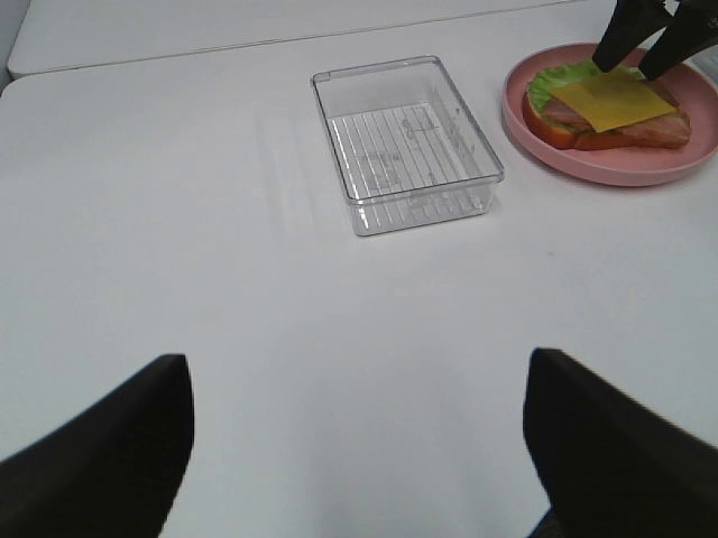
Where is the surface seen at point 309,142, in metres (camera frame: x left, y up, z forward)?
(0.048, 0.103, 0.559)

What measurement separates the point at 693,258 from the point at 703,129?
0.163 meters

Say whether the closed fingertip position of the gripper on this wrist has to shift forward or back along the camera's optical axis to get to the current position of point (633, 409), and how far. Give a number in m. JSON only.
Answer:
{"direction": "back", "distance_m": 0.030}

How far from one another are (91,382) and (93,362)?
0.054ft

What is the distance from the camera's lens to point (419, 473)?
34.4cm

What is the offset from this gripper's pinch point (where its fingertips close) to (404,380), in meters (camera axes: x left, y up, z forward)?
(-0.033, -0.063, 0.265)

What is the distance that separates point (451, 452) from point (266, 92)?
1.422 ft

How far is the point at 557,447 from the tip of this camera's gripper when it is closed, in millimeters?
41

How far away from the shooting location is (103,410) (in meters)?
0.091

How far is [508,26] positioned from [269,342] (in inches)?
20.43

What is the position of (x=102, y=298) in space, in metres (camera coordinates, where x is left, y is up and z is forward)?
(0.200, -0.043, 0.438)

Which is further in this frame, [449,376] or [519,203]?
[519,203]

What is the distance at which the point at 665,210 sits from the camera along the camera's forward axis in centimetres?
48.7

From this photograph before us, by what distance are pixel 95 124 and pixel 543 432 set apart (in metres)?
0.591

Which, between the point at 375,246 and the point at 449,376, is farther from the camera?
the point at 375,246

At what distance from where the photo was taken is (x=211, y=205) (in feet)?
1.654

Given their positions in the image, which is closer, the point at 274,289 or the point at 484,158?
the point at 274,289

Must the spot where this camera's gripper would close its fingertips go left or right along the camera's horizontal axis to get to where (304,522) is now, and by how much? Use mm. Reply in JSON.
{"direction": "left", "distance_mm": 31}

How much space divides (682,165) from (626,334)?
178 mm

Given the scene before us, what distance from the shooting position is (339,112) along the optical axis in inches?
23.19

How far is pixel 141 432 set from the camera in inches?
3.71

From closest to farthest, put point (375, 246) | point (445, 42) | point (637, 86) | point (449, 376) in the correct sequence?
point (449, 376)
point (375, 246)
point (637, 86)
point (445, 42)

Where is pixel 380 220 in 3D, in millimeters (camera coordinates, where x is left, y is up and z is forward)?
(-21, 21, 474)

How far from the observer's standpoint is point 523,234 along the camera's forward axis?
18.62 inches

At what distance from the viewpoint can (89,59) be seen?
67.1 cm

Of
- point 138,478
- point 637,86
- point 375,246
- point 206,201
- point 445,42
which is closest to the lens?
point 138,478

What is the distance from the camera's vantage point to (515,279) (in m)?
0.442
